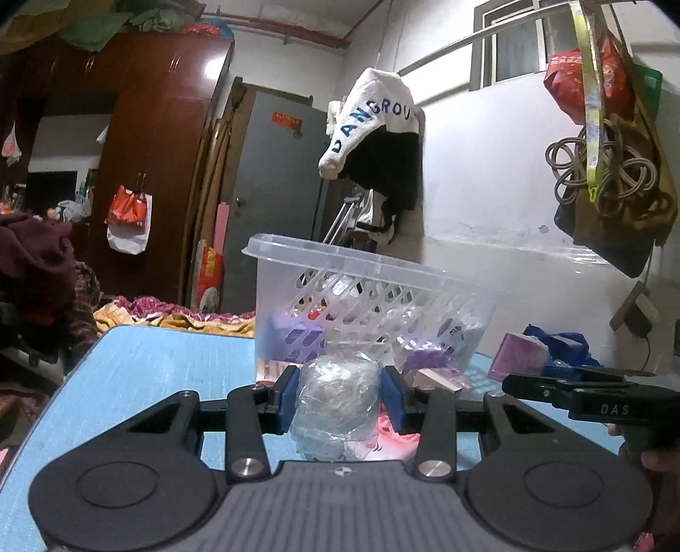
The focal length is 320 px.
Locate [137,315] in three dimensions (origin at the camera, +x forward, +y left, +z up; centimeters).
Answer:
(98.0, 73.3, -4.8)

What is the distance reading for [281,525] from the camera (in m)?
0.045

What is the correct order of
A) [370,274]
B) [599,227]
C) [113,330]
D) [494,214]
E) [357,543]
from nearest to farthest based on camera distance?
[357,543] → [370,274] → [113,330] → [599,227] → [494,214]

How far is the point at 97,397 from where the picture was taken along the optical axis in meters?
0.181

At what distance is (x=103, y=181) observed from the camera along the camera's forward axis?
169.0cm

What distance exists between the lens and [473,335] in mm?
327

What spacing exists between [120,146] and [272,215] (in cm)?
141.5

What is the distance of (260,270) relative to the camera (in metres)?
0.274

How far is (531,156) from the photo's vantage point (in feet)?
2.670

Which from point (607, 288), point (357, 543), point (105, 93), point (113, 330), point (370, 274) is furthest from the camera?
point (105, 93)

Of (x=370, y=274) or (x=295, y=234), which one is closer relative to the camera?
(x=370, y=274)

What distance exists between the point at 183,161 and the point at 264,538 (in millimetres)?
2396

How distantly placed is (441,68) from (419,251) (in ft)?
3.186

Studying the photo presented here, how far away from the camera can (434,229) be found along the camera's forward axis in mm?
1261

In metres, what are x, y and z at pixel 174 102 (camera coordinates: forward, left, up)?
(1.735, 1.195, 1.446)

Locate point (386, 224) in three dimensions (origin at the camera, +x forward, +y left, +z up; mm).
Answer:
(1427, -216, 357)

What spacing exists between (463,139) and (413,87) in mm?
621

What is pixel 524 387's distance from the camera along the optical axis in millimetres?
195

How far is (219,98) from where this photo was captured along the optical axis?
2.230m

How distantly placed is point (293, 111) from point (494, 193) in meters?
2.119

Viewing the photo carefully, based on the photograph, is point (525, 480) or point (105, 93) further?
point (105, 93)

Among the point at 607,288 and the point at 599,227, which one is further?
the point at 607,288

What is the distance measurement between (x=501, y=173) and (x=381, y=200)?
1.879 ft
